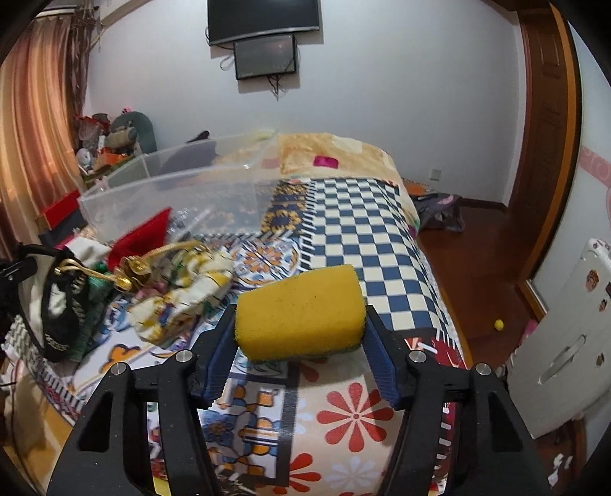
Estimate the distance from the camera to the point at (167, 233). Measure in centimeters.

17.6 cm

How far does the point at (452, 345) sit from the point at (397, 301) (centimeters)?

5.3 cm

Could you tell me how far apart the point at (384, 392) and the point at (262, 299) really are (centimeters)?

6.9 cm

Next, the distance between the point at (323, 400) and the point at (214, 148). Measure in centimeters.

34.5 cm

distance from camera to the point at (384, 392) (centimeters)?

7.0 cm

